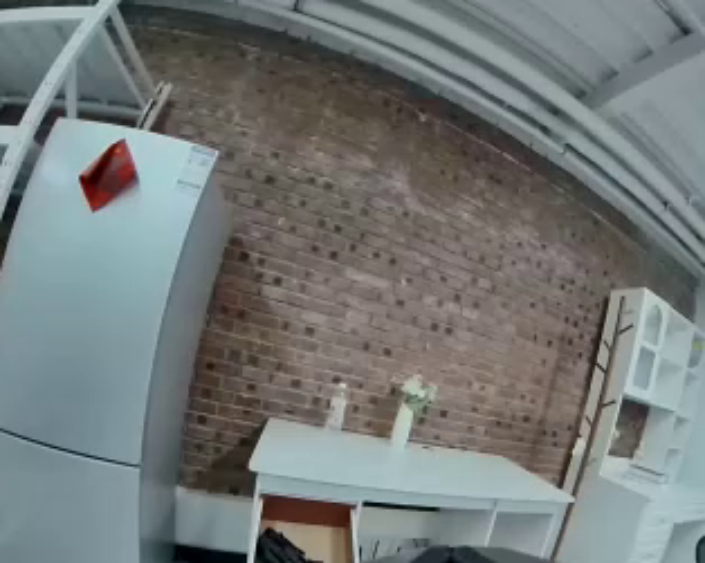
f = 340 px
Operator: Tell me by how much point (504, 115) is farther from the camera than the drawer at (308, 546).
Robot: 0.83 meters.
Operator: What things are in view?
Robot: There is a fridge with a red decoration, a white desk with an open drawer, a vase of flowers, a bottle, a coat rack, a white cabinet and a brick wall.
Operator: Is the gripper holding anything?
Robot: No held object can be seen, though a dark shape that may be part of the gripper shows near the bottom edge.
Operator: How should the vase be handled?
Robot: Grip its body gently and keep it upright.
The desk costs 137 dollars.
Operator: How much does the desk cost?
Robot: The desk costs 137 dollars.
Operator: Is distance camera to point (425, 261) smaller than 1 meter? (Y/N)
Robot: N.
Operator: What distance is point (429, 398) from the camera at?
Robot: 1.33 meters.
